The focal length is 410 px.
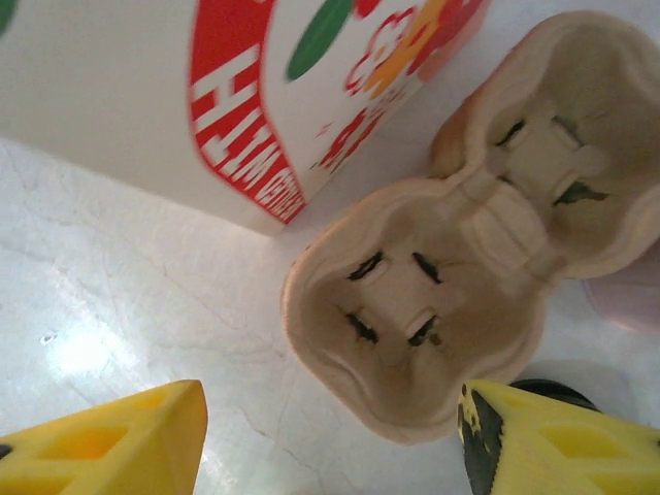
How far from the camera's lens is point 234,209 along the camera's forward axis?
14.4cm

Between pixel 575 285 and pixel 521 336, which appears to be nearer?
pixel 521 336

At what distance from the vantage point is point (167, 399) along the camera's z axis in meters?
0.080

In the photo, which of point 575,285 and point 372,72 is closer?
point 372,72

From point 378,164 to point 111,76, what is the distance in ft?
0.776

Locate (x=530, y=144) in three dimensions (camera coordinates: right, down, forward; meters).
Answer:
(0.111, -0.056, 0.218)

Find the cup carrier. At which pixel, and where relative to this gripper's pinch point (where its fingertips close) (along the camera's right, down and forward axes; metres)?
(413, 320), offset (0.046, 0.003, 0.126)

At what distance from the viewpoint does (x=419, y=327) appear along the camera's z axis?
21.8 centimetres

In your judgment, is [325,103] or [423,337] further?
[423,337]

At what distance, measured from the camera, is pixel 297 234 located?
27.8 cm

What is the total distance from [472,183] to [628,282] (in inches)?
5.39

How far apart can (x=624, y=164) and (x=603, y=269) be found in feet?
0.181

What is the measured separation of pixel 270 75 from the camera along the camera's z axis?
0.087m

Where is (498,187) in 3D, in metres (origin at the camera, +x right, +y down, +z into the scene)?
(0.077, -0.028, 0.180)

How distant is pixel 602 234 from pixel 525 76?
0.084 meters

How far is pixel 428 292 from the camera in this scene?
214mm

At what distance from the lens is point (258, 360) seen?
0.275 meters

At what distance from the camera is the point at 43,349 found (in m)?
0.274
